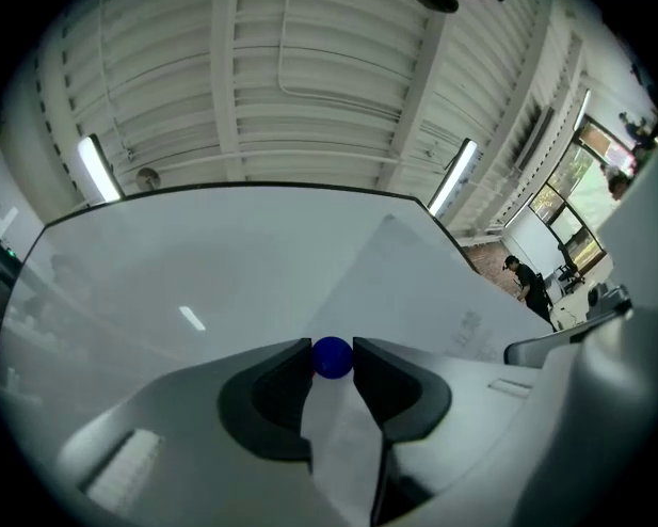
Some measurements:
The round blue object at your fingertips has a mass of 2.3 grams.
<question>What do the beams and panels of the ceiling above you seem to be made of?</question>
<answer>They seem to be made of white-painted metal.</answer>
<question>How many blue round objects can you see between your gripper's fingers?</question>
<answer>There is one blue round object between my gripper's fingers.</answer>
<question>Check which of the surface at (346, 306) and the spot near (332, 358) is farther from the camera. Tell me briefly.</question>
<answer>The surface at (346, 306) is further.</answer>
<question>What's the depth of the spot near (416, 297) in this frame? Tell me briefly.</question>
<answer>21.4 cm from the camera.</answer>
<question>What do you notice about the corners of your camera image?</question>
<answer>The corners are dark, as is common with a wide fisheye lens.</answer>
<question>Let me check the distance from the surface at (293, 310) to the spot near (332, 358). Tell me briefly.</question>
<answer>I get 7.9 cm.</answer>
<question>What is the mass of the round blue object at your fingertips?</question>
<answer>2.3 grams</answer>
<question>At what distance from the camera does the surface at (293, 310) appear? Tell me briefly.</question>
<answer>The surface at (293, 310) sits about 15.9 cm away.</answer>
